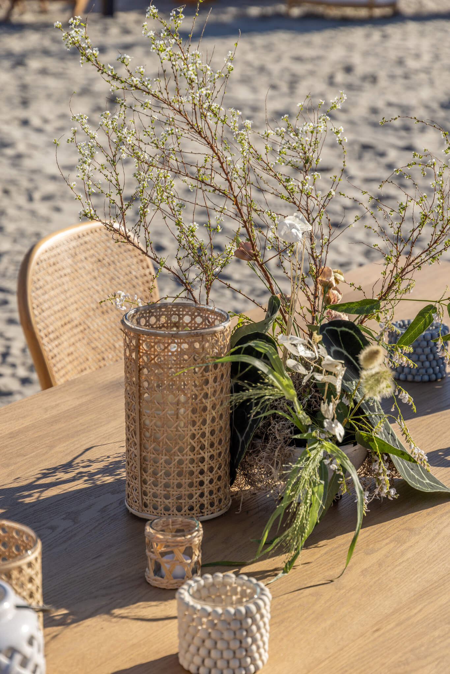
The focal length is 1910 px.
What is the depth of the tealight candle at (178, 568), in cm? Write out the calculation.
Edges: (164, 558), (190, 558)
Actual size ≈ 3.6 cm
Apparent size = 190 - 164 = 26 px
Distance from the camera = focal length · actual size / apparent size = 1910 · 3.6 / 26 = 264.5 cm
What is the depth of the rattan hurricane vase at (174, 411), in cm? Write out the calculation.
Edges: (176, 302), (174, 515)
Actual size ≈ 30.9 cm
Apparent size = √((176 - 174)² + (515 - 302)²) = 213 px
Distance from the camera = focal length · actual size / apparent size = 1910 · 30.9 / 213 = 277.1 cm
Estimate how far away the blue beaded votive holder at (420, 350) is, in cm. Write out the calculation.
Edges: (409, 319), (409, 381)
Actual size ≈ 11.0 cm
Apparent size = 381 - 319 = 62 px
Distance from the camera = focal length · actual size / apparent size = 1910 · 11.0 / 62 = 338.9 cm
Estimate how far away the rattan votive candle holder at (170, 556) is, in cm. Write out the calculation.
Edges: (173, 516), (173, 588)
Actual size ≈ 10.0 cm
Apparent size = 588 - 516 = 72 px
Distance from the camera = focal length · actual size / apparent size = 1910 · 10.0 / 72 = 265.3 cm
